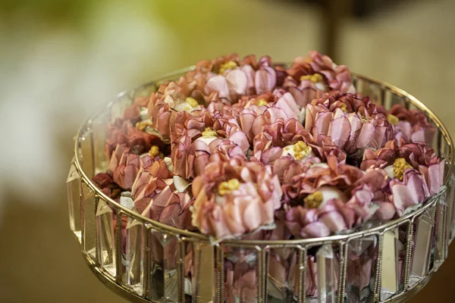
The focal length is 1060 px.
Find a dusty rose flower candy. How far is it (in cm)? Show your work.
Pixel: (330, 199)
Edge pixels: (287, 215), (383, 179)
Apparent size = √((383 − 287)² + (215 − 179)²) = 103 px
True size ≈ 5.1 cm
Distance = focal length × true size / apparent size = 1060 × 5.1 / 103 = 52.5 cm
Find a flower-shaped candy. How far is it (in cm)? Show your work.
Pixel: (235, 198)
Edge pixels: (192, 213), (279, 182)
Apparent size = √((279 − 192)² + (213 − 182)²) = 92 px
True size ≈ 4.4 cm
Distance = focal length × true size / apparent size = 1060 × 4.4 / 92 = 50.7 cm
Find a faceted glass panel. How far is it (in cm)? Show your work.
Pixel: (74, 200)
Edge pixels: (72, 163), (80, 242)
Apparent size = √((80 − 72)² + (242 − 163)²) = 79 px
True size ≈ 4.5 cm
Distance = focal length × true size / apparent size = 1060 × 4.5 / 79 = 60.4 cm
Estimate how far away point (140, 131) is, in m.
0.625
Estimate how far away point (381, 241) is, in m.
0.536
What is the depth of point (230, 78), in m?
0.643
